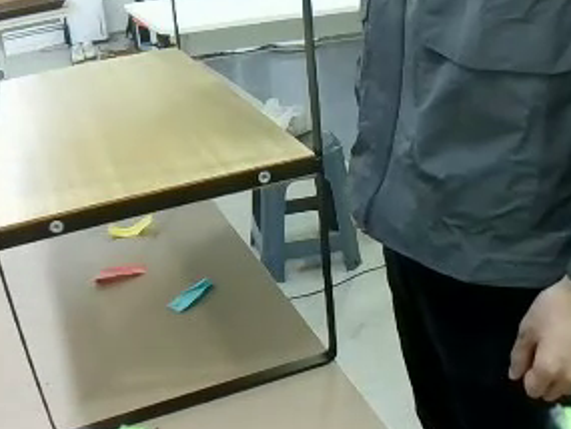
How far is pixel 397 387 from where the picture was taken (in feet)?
5.99

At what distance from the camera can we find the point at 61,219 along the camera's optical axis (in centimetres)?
40.4

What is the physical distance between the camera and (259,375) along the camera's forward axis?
1.674 feet

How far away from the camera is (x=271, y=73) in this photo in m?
2.50

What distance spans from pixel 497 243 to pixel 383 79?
0.21 meters

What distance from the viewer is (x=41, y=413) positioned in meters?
0.49

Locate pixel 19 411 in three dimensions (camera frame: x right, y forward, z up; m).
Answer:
(-0.197, 0.493, -0.143)

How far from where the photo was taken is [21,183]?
17.70 inches

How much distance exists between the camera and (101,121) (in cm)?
55.4

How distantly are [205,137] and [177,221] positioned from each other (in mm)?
277

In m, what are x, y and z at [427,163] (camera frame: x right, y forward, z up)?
(0.129, 0.647, 0.047)

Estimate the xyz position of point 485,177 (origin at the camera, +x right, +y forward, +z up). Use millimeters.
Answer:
(174, 611, 33)

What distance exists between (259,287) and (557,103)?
30.0 cm

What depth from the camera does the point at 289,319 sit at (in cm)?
57.8

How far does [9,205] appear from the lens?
42.1 cm

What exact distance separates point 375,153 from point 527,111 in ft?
0.68

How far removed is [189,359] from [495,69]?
339 millimetres

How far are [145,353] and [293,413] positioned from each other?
141 mm
